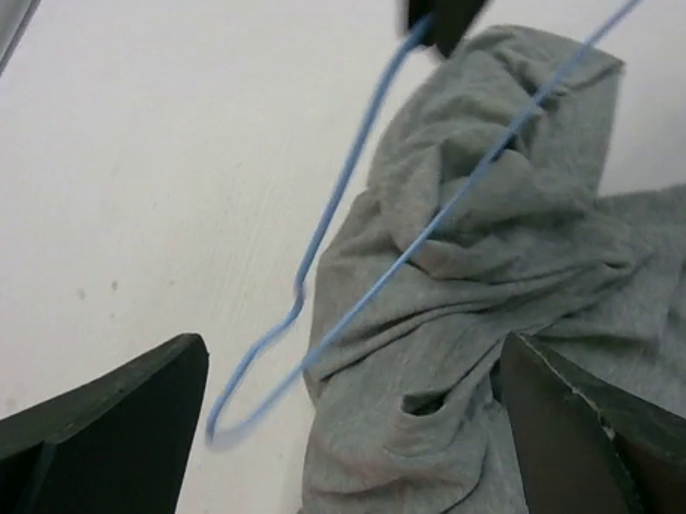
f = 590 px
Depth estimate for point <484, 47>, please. About 42.4 centimeters.
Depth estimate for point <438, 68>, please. About 42.3 centimeters.
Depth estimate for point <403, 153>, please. About 37.3 centimeters.
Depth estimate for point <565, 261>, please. About 33.7 centimeters.
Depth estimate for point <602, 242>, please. About 35.4 centimeters.
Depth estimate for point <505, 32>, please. About 42.3 centimeters.
